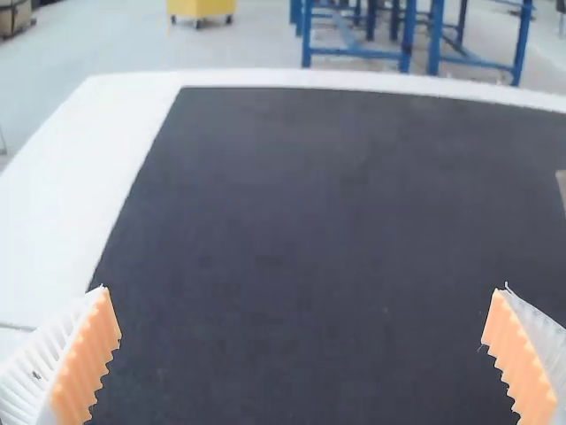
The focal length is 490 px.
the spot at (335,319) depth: 43.1 cm.
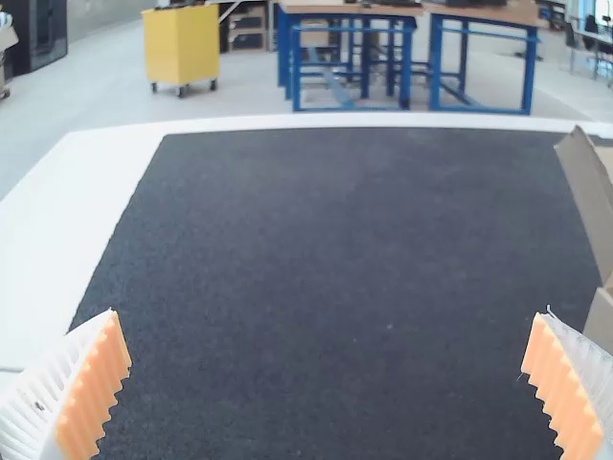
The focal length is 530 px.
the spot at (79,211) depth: 64.1 cm.
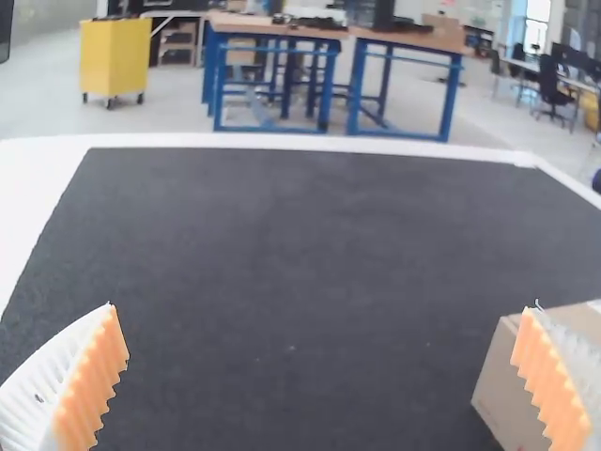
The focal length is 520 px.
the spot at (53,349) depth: 10.1 cm.
